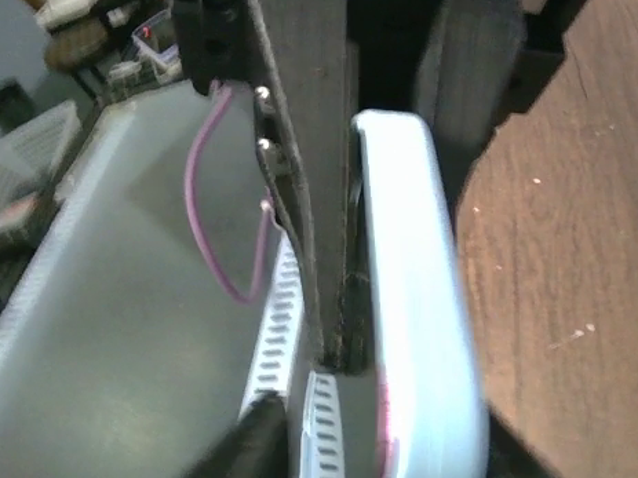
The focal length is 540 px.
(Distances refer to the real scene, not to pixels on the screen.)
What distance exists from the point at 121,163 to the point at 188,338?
358 millimetres

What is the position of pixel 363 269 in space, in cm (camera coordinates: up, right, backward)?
(-0.6, 0.9, -10.3)

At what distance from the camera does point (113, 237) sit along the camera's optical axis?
66.4cm

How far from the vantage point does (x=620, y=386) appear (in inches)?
12.44

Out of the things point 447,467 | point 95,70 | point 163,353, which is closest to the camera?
point 447,467

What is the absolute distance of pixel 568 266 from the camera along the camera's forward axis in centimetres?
37.8

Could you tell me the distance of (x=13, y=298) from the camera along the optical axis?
681 millimetres

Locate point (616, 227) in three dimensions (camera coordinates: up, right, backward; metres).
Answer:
(0.008, 0.219, -0.377)

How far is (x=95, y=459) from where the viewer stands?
0.472 metres

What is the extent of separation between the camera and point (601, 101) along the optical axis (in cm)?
45.0

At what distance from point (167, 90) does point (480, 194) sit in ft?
1.873

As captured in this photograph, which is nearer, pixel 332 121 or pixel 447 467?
pixel 447 467

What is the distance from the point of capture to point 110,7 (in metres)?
1.225

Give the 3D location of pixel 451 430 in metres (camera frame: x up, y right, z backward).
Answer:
(-0.022, 0.016, -0.062)

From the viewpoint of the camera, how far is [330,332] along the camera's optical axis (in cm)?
10.3

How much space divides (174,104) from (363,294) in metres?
0.766

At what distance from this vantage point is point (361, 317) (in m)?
0.103

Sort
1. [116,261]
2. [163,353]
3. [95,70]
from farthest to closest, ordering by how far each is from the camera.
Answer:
[95,70]
[116,261]
[163,353]

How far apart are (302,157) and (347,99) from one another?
0.015 meters

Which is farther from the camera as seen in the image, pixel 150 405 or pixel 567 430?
pixel 150 405

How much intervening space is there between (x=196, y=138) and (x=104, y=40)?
2.779 ft

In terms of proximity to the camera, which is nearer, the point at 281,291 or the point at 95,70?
the point at 281,291
